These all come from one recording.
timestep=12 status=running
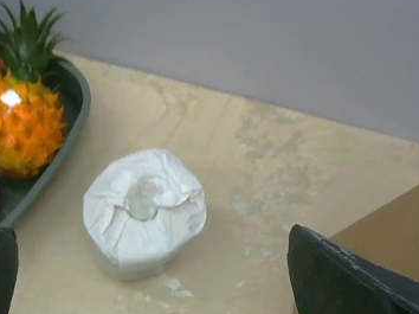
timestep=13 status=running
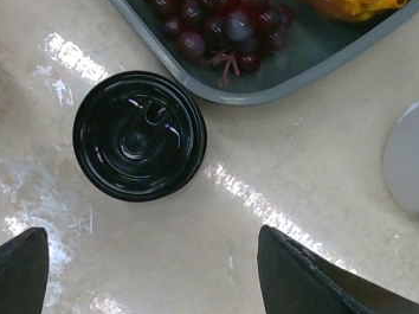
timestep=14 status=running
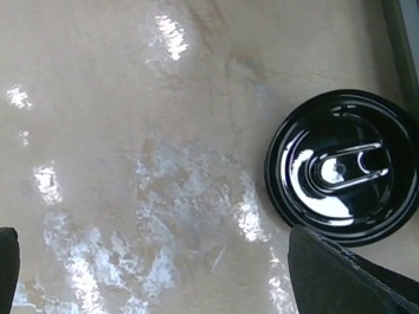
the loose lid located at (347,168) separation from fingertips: 6.9 in.
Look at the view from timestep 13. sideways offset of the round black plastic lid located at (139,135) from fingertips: 0.4 in left.
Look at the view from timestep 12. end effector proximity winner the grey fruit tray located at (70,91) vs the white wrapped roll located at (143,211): The white wrapped roll.
